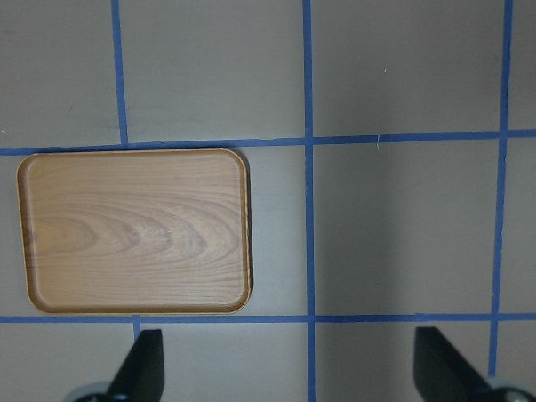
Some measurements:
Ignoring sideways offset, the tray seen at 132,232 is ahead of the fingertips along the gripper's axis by 39cm.
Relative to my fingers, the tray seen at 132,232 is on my left.
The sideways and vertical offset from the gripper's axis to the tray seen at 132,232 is 18cm to the left and 4cm down.
